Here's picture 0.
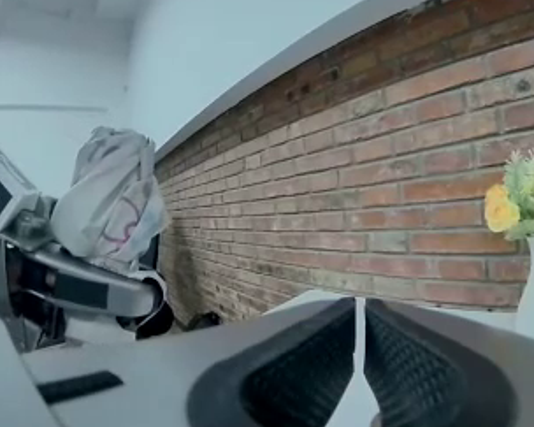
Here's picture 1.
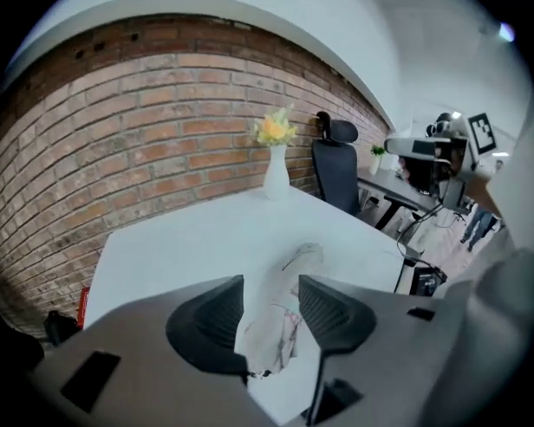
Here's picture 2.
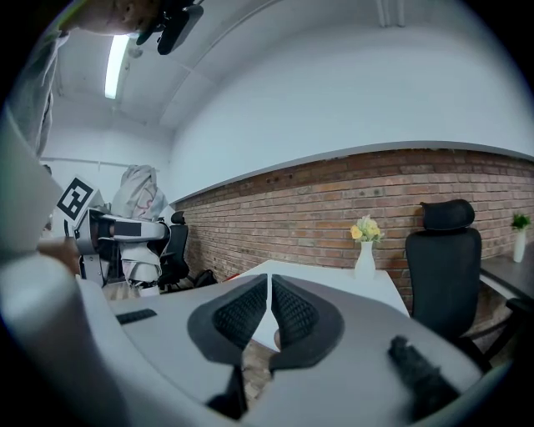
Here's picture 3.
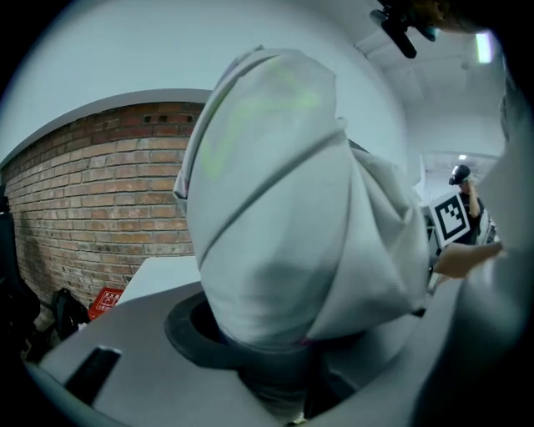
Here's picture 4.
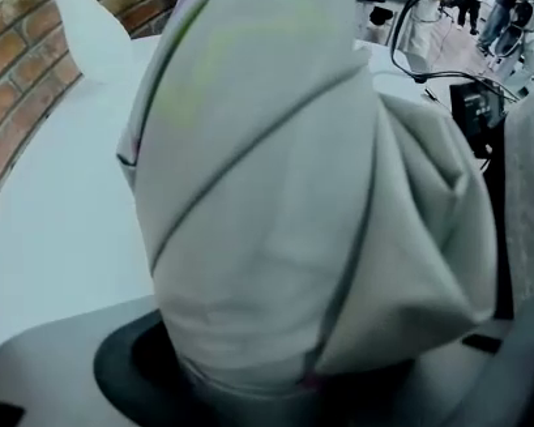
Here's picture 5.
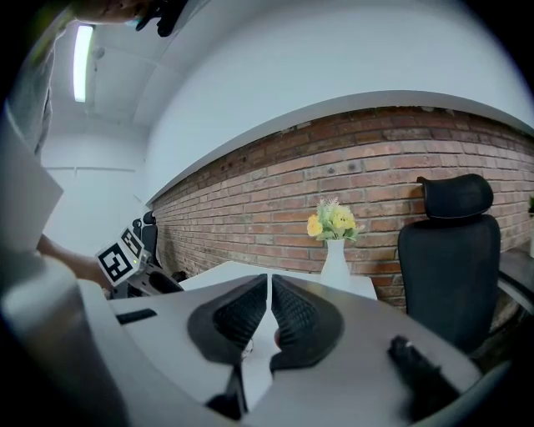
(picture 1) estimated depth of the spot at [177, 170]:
1.3 ft
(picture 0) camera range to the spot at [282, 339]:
0.3 ft
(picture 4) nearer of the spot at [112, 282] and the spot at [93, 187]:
the spot at [112, 282]
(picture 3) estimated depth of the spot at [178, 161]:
1.5 ft
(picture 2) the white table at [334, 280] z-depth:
1.9 ft
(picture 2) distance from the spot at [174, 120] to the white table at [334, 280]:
12.0 ft
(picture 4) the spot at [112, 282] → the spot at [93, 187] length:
0.4 ft
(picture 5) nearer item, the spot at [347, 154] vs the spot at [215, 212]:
the spot at [347, 154]
